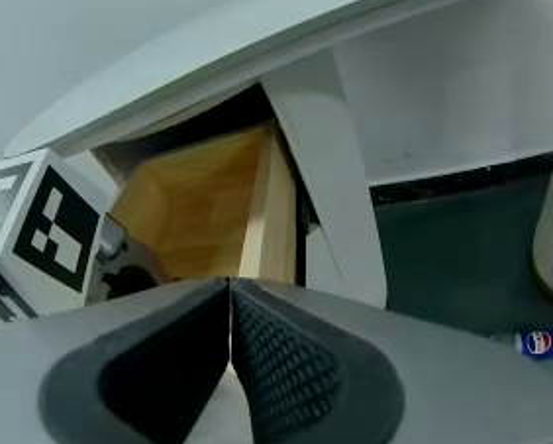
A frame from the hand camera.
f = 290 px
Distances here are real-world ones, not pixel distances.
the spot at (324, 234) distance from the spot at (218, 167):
174 millimeters
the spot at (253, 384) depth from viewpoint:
108 millimeters
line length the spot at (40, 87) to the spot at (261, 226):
1214 millimeters
